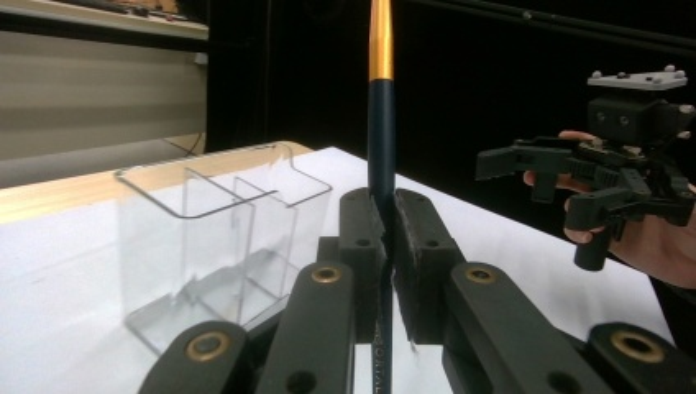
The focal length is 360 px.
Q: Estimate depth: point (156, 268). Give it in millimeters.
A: Roughly 182mm
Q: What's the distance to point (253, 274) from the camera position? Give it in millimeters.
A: Roughly 221mm
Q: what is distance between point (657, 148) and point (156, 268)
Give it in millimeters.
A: Roughly 345mm
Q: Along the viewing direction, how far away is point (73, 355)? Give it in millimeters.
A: Roughly 197mm
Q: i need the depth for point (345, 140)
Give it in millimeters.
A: Roughly 1333mm
